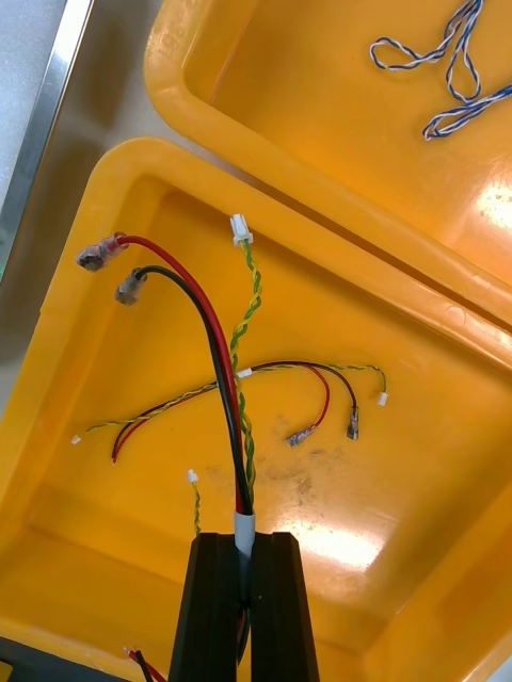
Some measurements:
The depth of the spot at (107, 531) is 310 mm.
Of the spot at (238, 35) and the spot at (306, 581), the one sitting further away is the spot at (306, 581).
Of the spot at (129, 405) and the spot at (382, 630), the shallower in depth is the spot at (129, 405).
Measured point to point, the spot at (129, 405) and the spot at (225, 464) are 77 mm apart.
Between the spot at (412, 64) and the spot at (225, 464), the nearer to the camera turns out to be the spot at (412, 64).
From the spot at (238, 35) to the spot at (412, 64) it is 90 mm.
